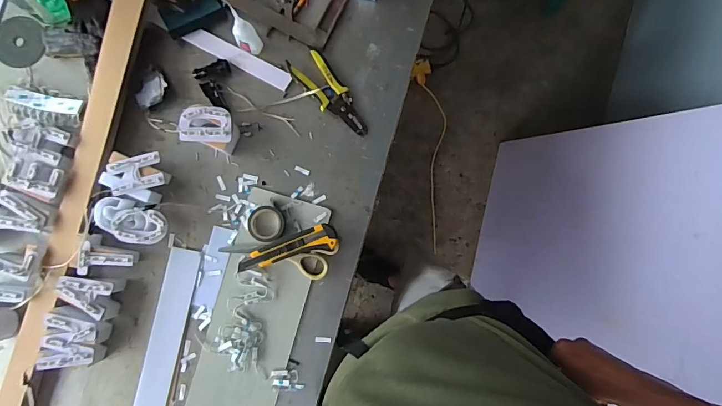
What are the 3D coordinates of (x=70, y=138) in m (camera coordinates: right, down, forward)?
(-0.460, -0.102, 0.649)

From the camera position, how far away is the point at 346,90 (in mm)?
696

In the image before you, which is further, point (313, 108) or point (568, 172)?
point (568, 172)

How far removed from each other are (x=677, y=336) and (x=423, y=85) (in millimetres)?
1018

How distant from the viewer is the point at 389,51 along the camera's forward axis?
0.712m

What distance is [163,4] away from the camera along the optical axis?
68.8cm

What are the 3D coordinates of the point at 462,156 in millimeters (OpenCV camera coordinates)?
(354, -163, 1426)

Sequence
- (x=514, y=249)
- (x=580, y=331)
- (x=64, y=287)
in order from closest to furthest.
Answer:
(x=64, y=287), (x=580, y=331), (x=514, y=249)

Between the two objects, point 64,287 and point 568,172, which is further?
point 568,172

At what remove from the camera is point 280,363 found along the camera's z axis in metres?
0.659

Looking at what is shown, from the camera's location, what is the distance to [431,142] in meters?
1.492

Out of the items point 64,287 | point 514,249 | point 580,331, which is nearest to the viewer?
point 64,287

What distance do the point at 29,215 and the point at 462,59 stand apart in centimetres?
133.7

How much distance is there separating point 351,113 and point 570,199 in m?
0.703

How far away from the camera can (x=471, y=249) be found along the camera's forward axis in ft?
4.728

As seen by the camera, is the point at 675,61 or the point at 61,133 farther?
the point at 675,61

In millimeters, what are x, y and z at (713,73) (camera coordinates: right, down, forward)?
(961, -353, 1116)

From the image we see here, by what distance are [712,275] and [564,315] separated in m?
0.334

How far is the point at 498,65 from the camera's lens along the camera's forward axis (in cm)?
150.4

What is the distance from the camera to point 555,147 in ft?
3.673

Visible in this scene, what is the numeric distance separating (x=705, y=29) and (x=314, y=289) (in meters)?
1.331

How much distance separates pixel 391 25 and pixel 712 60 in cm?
100.3

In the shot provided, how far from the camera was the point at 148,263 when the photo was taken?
2.188 feet
